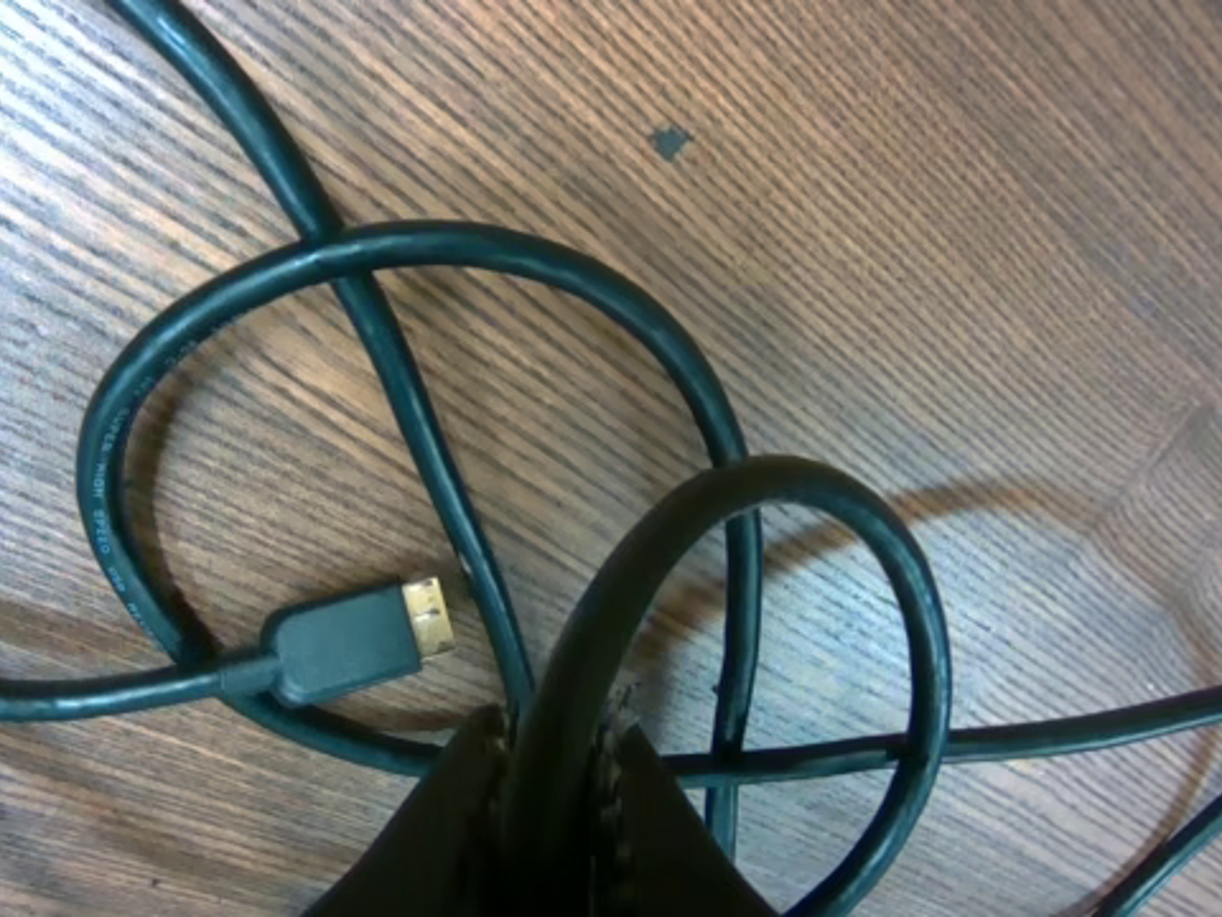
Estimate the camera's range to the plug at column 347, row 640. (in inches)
4.9 inches

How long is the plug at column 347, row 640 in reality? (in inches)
1.0 inches

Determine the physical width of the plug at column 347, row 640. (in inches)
0.6 inches

